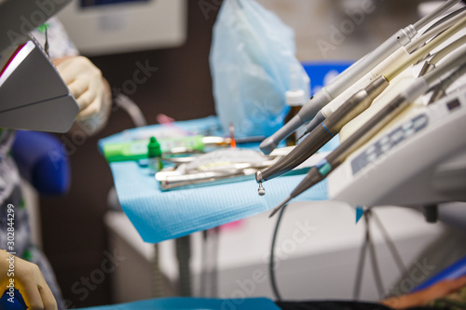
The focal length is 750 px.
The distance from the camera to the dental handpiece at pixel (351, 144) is 0.561 m.
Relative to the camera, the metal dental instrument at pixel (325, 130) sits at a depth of 0.591 m.
